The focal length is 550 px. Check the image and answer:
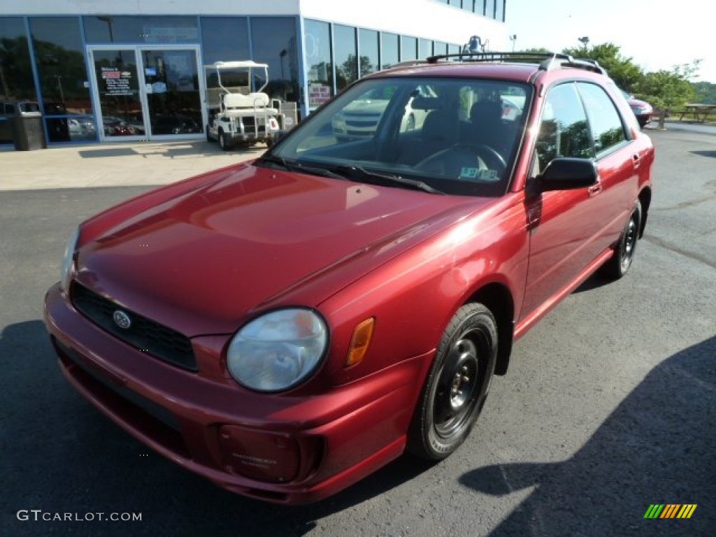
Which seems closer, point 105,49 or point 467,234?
point 467,234

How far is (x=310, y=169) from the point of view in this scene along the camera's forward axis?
316 centimetres

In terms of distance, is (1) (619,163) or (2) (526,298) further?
(1) (619,163)

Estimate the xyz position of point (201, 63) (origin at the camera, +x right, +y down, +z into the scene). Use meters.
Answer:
(-4.18, -5.46, 14.66)

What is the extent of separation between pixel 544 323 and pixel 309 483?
2631 millimetres

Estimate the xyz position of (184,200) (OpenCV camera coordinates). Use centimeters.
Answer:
(-92, -36, 291)

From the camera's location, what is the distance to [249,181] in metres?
3.09

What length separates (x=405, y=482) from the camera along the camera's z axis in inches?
95.4

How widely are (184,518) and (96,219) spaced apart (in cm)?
158

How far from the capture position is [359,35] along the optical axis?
57.3ft

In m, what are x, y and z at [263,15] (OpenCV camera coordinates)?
(-2.50, -6.73, 14.62)

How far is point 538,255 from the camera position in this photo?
288 cm

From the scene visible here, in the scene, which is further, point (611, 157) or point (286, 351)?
point (611, 157)

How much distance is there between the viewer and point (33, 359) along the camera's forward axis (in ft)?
11.0

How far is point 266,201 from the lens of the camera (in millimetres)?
2729

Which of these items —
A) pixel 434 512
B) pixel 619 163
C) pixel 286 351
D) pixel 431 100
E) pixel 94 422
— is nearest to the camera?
pixel 286 351

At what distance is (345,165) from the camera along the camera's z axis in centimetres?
311

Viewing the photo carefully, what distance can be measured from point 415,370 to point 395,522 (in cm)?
65

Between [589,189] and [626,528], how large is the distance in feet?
6.45

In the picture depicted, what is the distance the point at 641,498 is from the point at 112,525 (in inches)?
85.8

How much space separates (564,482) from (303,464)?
1.28m

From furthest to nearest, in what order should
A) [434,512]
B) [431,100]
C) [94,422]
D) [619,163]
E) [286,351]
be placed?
1. [619,163]
2. [431,100]
3. [94,422]
4. [434,512]
5. [286,351]

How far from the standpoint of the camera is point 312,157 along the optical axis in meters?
3.36
